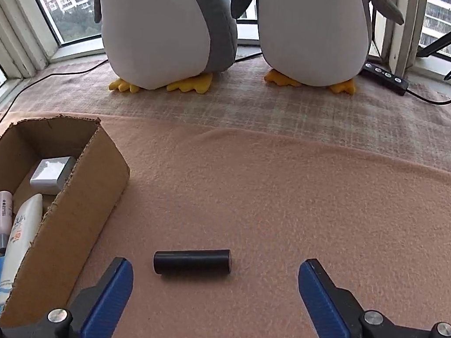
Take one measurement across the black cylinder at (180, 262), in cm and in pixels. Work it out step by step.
Real size ≈ 5.2 cm
Opposite edges: (153, 262), (230, 262)
Size in the image = 230 - 153 = 77 px
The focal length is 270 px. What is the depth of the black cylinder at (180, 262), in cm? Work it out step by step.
Distance from the camera = focal length × real size / size in the image = 270 × 5.2 / 77 = 18.2 cm
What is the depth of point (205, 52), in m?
0.273
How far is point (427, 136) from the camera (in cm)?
21.2
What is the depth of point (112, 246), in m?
0.206
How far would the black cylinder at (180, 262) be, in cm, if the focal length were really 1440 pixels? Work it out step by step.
Distance from the camera = focal length × real size / size in the image = 1440 × 5.2 / 77 = 97.2 cm
